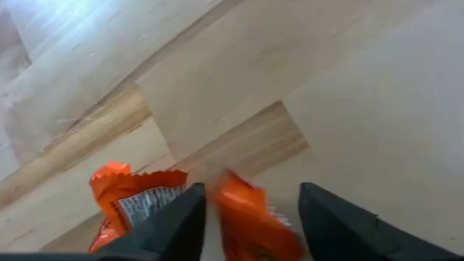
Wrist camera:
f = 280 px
the orange wrapper seen at (261, 244) observed depth: 0.093 m.
sideways and up-down gripper shift to the orange wrapper seen at (261, 244): 0.001 m right / 0.007 m down.
